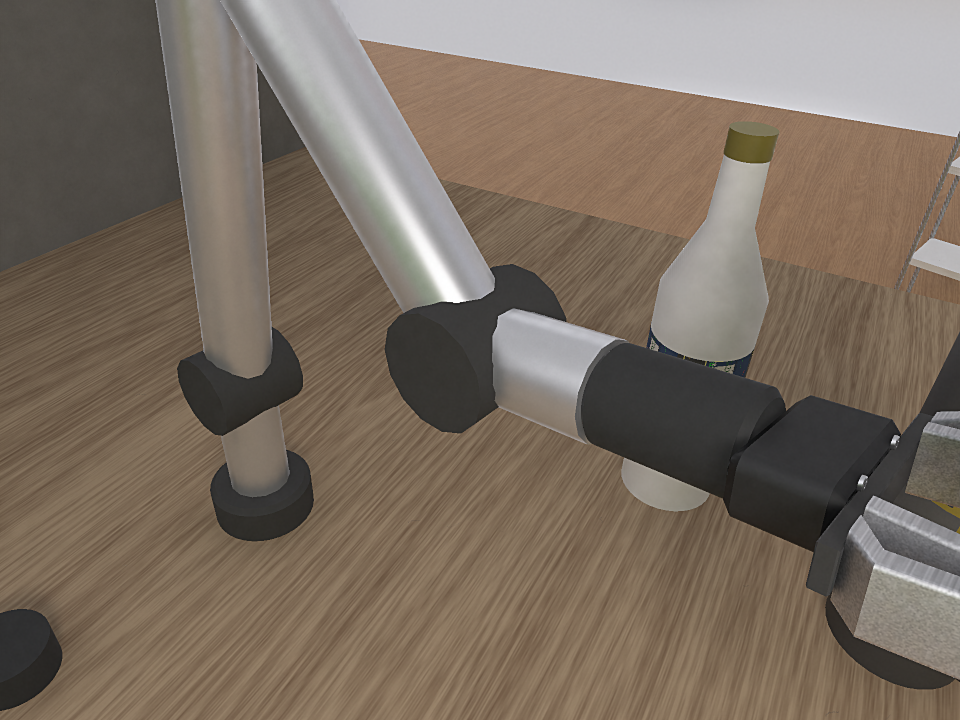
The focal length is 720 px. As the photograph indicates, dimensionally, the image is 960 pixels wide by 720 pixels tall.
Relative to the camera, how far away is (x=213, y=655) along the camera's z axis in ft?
1.54

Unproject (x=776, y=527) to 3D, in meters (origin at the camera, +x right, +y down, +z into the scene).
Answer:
(0.089, 0.050, 0.214)

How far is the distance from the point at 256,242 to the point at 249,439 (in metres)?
0.15

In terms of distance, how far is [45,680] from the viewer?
0.44m

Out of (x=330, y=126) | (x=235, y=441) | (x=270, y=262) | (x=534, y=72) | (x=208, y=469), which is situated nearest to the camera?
(x=330, y=126)

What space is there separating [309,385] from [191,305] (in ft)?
0.72

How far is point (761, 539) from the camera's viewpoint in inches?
22.29

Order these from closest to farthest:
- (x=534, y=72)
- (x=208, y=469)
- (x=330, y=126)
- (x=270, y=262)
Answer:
(x=330, y=126), (x=208, y=469), (x=270, y=262), (x=534, y=72)

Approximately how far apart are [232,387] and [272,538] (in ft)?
0.46

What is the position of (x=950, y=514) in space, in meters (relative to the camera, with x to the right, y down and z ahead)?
(0.260, 0.085, 0.396)

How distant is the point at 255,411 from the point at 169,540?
5.67 inches

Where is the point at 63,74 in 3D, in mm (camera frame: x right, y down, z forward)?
(-504, -346, 868)

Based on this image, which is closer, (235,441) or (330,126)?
(330,126)

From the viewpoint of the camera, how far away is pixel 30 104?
844 millimetres

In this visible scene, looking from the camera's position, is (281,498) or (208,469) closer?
(281,498)

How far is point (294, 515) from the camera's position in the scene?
1.791ft

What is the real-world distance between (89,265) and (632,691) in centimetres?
80.1

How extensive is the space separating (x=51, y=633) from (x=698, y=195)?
9.593 feet

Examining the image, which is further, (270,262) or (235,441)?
(270,262)

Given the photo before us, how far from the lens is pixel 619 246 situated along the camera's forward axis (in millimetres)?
993

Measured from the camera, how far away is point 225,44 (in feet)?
1.12

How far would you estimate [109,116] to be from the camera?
93.6 cm

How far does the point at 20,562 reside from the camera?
52.3cm
